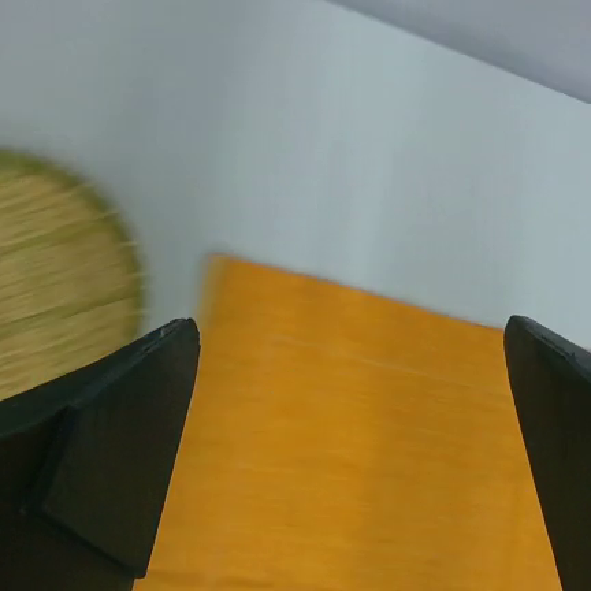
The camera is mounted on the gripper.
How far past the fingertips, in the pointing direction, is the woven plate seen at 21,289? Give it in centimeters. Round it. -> 12 cm
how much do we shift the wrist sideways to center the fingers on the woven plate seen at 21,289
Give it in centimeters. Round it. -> left by 20 cm
